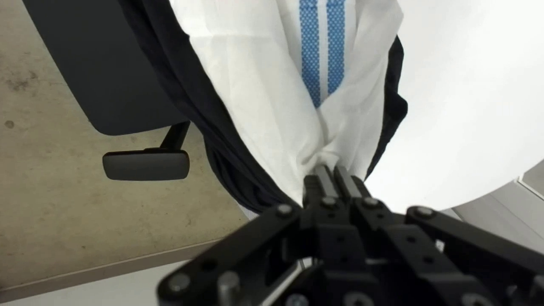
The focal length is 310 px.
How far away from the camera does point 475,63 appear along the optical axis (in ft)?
2.29

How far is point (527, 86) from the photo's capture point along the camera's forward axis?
75.0 cm

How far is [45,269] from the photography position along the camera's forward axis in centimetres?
181.0

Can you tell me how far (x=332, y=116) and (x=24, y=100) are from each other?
1546mm

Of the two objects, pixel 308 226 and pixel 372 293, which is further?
pixel 308 226

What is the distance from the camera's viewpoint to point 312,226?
0.396ft

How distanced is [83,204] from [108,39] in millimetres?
1102

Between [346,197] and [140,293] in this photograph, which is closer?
[346,197]

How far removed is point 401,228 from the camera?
105mm

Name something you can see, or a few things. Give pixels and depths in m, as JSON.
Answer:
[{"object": "thin white cloth towel", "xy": [264, 93], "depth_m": 0.176}]

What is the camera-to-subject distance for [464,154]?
832 millimetres

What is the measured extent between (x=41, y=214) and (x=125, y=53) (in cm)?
123.7

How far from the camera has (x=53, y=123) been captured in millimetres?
1356

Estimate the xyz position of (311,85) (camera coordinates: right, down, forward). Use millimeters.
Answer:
(23, -39, 177)

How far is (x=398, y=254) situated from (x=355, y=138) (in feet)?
0.30

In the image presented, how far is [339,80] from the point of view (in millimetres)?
175

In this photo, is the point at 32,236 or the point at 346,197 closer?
the point at 346,197

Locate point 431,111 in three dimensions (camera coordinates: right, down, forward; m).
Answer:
(0.384, -0.098, 0.747)
